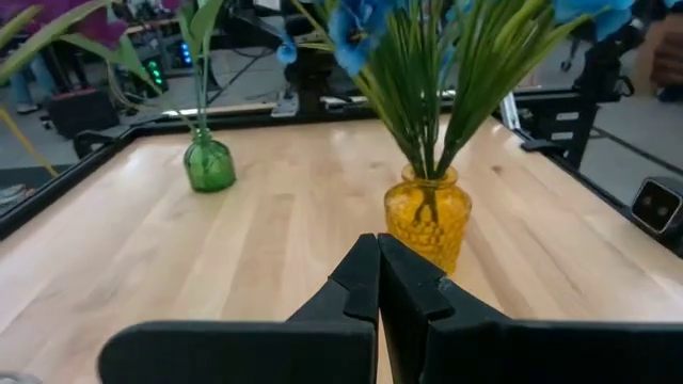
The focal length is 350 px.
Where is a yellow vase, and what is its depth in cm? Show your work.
Location: (428, 206)
Edges: (385, 203), (465, 224)
Size in the image = √((465 − 385)² + (224 − 203)²) = 83 px
Actual size ≈ 6.8 cm
Distance = focal length × actual size ÷ size in the image = 350 × 6.8 ÷ 83 = 28.7 cm
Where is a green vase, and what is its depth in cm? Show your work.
Location: (209, 169)
Edges: (201, 136), (216, 190)
Size in the image = √((216 − 201)² + (190 − 136)²) = 56 px
Actual size ≈ 7.8 cm
Distance = focal length × actual size ÷ size in the image = 350 × 7.8 ÷ 56 = 48.8 cm
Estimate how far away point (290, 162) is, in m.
0.563
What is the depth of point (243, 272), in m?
0.343
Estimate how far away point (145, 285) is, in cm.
33.5
